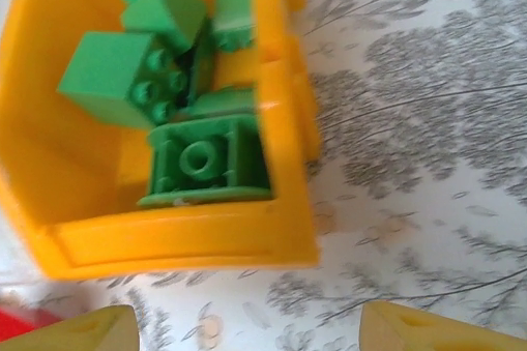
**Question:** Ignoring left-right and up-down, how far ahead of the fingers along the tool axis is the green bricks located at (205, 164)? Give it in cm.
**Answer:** Approx. 8.0 cm

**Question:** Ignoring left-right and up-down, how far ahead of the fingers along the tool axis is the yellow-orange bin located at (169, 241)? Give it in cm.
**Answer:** Approx. 5.9 cm

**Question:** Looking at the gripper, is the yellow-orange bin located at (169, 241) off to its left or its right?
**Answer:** Left

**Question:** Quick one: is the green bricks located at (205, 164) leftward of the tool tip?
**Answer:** Yep

